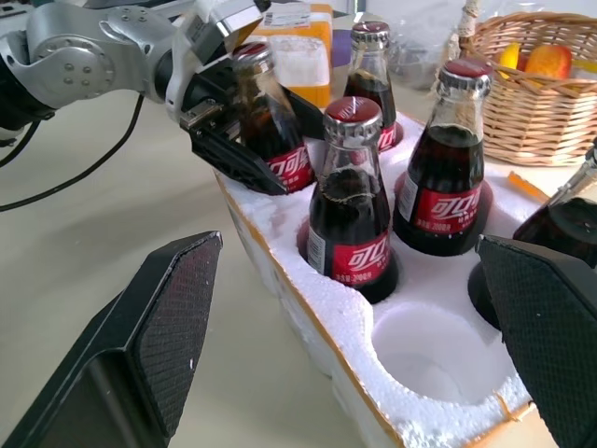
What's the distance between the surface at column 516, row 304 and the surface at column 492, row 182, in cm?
20.1 cm
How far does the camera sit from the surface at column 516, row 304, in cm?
8.3 cm
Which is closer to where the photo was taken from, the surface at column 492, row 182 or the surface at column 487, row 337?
the surface at column 487, row 337
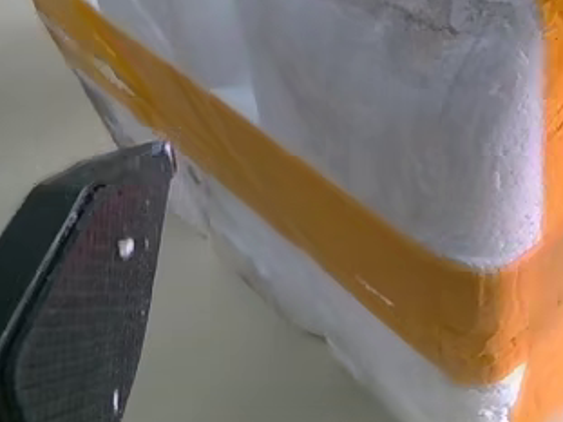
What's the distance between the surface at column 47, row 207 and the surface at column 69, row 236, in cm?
0.6 cm
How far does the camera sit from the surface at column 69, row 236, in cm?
7.0 cm
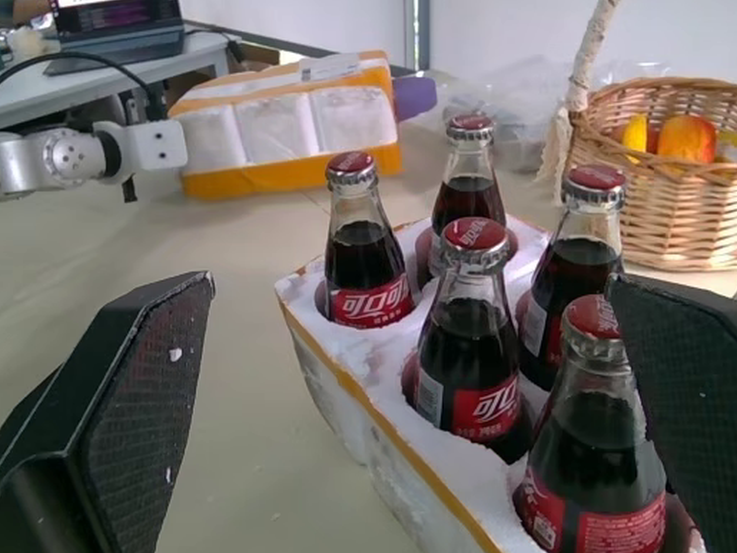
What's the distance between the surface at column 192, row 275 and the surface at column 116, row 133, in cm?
52.4 cm
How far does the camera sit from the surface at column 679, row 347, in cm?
8.4 cm
